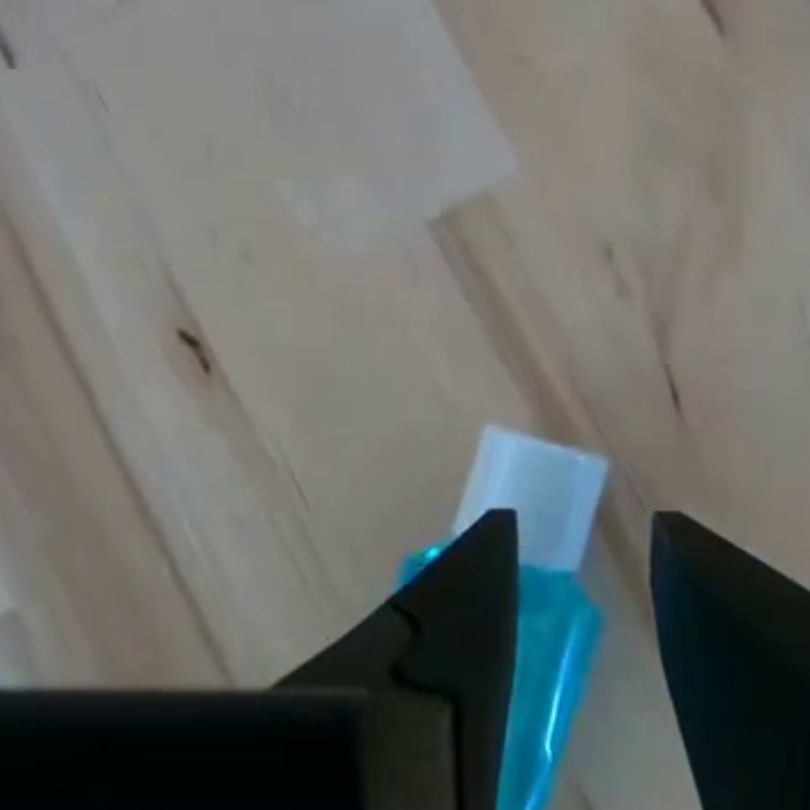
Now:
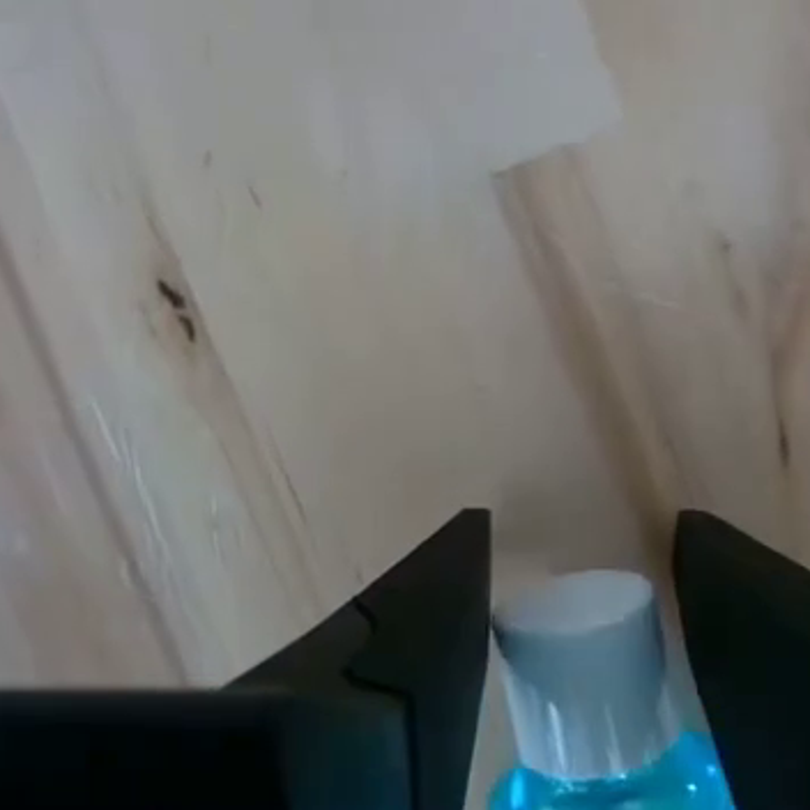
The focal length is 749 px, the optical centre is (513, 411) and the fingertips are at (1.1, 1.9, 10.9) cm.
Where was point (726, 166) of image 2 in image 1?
[601, 192]
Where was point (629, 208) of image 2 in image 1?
[533, 230]
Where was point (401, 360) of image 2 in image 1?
[369, 364]
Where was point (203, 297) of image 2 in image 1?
[213, 337]
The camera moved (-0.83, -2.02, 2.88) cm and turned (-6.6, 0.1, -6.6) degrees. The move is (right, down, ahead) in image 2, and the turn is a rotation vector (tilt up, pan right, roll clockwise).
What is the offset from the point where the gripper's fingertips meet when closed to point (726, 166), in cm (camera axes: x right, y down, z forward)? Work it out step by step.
Match in image 1: (601, 192)
Lens distortion: small
Corrected for the turn = (601, 192) rotated by (6.6, -0.1, 6.6) degrees = (634, 107)
Parallax in x = 634 - 726 = -92 px
Pixels from centre = 634 - 513 = 121 px
Depth = (focal length * move right - pixels from centre * move ahead) / parallax = (749 * (-0.83) - 121 * 2.88) / (-92) = (-621.67 - 348.48) / (-92) = -970.15 / (-92) = 10.5 cm
Right of the camera = (x - centre x) * depth / focal length = (726 - 513) * 10.5 / 749 = 3.0 cm
Down from the camera = (y - centre y) * depth / focal length = (166 - 411) * 10.5 / 749 = -3.4 cm
Offset = (right, down, depth) - fingertips = (3.0, -3.4, 10.5) - (1.1, 1.9, 10.9) = (1.9, -5.3, -0.4) cm
Between the fingers? no
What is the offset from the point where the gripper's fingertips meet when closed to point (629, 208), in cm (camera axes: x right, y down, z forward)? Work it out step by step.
Match in image 1: (533, 230)
Lens distortion: small
Corrected for the turn = (533, 230) rotated by (6.6, -0.1, 6.6) degrees = (559, 139)
Parallax in x = 559 - 629 = -70 px
Pixels from centre = 559 - 513 = 46 px
Depth = (focal length * move right - pixels from centre * move ahead) / parallax = (749 * (-0.83) - 46 * 2.88) / (-70) = (-621.67 - 132.48) / (-70) = -754.15 / (-70) = 10.8 cm
Right of the camera = (x - centre x) * depth / focal length = (629 - 513) * 10.8 / 749 = 1.7 cm
Down from the camera = (y - centre y) * depth / focal length = (208 - 411) * 10.8 / 749 = -2.9 cm
Offset = (right, down, depth) - fingertips = (1.7, -2.9, 10.8) - (1.1, 1.9, 10.9) = (0.6, -4.8, -0.1) cm
Between the fingers? no
